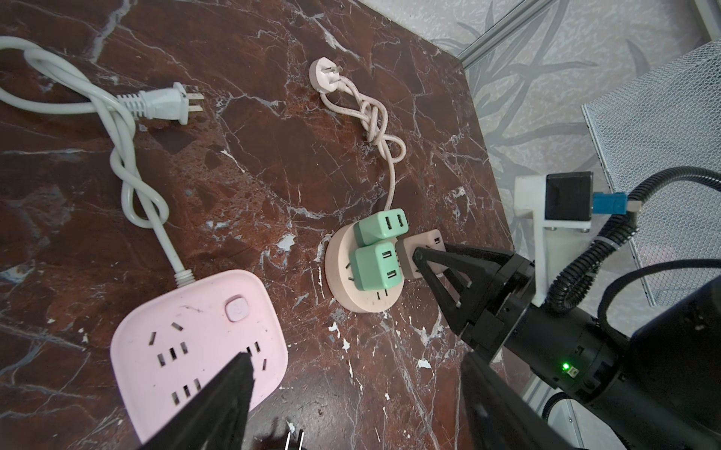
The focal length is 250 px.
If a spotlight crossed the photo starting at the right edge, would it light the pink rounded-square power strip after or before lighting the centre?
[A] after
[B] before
A
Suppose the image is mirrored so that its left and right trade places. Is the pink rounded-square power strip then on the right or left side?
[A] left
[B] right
B
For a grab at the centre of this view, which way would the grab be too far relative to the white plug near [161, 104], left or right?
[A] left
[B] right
B
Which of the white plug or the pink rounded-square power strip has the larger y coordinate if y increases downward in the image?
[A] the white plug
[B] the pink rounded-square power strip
B
